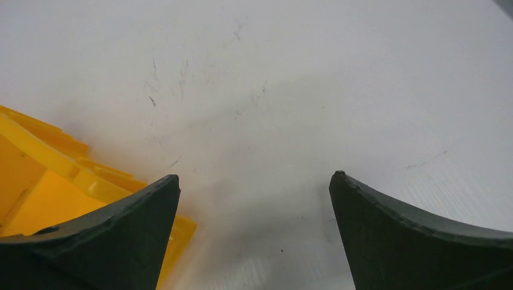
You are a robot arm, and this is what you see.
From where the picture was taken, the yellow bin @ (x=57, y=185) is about 23cm away.
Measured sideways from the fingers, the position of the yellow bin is 18cm to the left.
